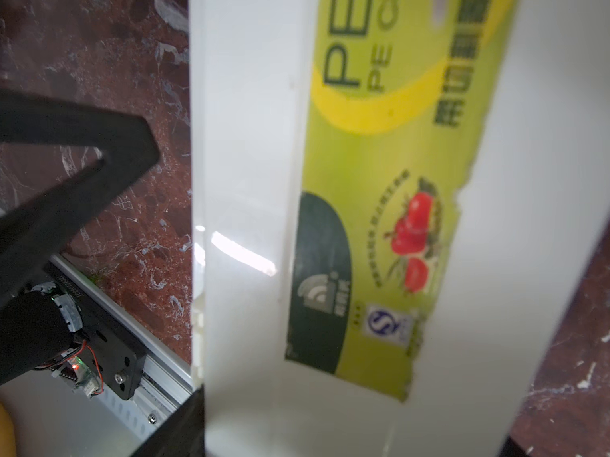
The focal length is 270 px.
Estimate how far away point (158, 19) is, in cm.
16.4
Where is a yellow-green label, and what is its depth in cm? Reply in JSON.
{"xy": [407, 58], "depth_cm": 4.5}
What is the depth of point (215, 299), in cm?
7.0
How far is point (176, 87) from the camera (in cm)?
17.1
